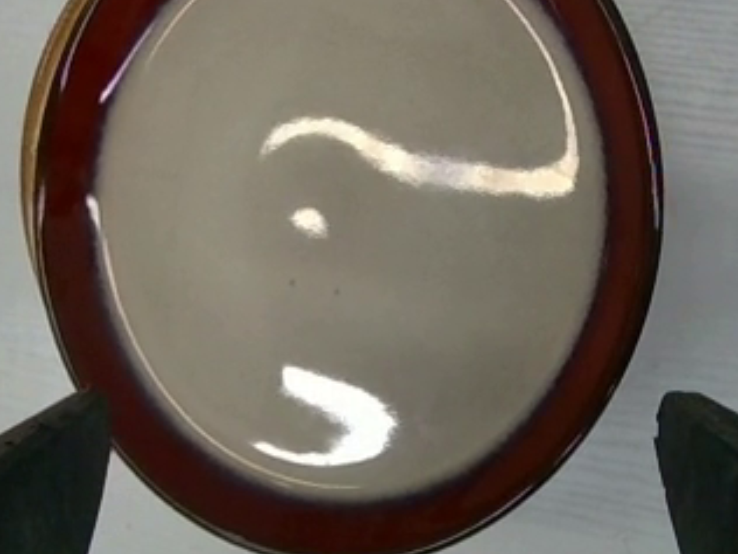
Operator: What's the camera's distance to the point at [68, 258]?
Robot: roughly 30.3 cm
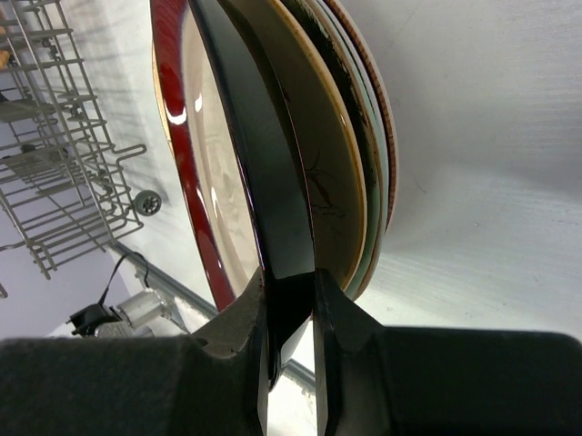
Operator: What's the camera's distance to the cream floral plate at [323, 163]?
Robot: roughly 13.6 cm
